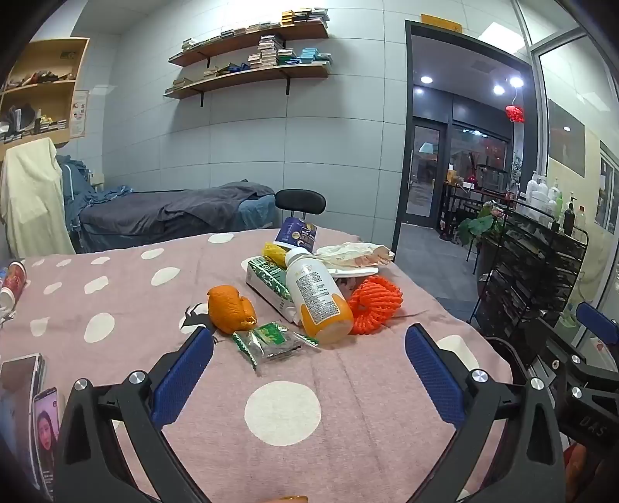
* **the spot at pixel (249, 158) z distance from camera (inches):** 57.4
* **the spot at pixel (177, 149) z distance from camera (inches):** 60.8
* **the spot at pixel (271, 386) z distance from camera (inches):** 8.1
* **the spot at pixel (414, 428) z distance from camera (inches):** 5.9
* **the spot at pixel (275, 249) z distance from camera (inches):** 15.4
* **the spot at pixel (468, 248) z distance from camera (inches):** 126.3
